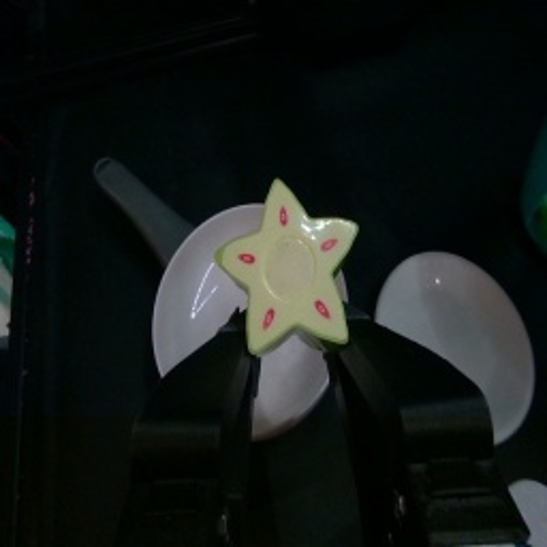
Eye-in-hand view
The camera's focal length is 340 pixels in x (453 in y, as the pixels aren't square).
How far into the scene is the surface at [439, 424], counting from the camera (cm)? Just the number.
7.1
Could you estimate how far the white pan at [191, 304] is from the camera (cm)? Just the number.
23.7
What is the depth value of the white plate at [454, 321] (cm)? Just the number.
22.8
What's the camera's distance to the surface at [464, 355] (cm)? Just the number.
22.0
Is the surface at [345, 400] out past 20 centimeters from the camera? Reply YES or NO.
NO.
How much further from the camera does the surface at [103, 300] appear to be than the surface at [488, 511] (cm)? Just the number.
20.1
